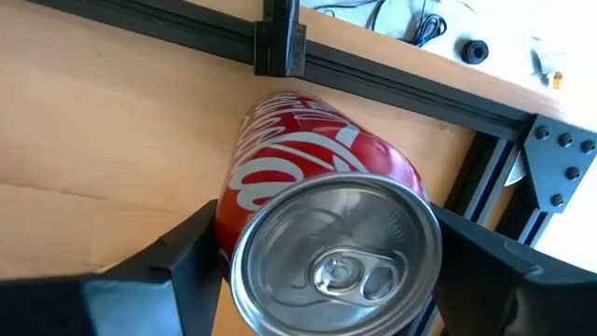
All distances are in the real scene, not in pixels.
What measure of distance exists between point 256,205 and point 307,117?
0.05 meters

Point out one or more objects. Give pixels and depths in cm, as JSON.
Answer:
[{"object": "red soda can", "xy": [308, 177], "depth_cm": 7.0}, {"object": "black frame rail", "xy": [373, 69], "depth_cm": 17.5}, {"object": "bracket", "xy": [560, 154], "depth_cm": 19.5}]

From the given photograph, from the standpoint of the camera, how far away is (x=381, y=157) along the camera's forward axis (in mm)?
78

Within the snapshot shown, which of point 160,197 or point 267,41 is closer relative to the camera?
point 267,41

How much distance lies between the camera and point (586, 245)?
0.26m

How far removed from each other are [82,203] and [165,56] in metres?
0.10

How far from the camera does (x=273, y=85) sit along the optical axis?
18.2 cm

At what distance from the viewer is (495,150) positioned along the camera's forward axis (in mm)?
196

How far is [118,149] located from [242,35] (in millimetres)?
100

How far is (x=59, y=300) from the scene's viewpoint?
36 mm

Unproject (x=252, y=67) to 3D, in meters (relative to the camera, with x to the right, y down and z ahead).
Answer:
(-0.027, -0.059, 0.177)

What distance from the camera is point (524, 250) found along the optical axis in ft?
0.23

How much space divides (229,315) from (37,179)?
0.503 feet

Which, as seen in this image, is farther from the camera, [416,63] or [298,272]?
[416,63]

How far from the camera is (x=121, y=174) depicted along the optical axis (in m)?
0.18

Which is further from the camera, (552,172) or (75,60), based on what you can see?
(552,172)

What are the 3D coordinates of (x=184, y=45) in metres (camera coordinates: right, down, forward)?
(-0.061, -0.066, 0.161)

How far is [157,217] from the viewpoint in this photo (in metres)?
0.20
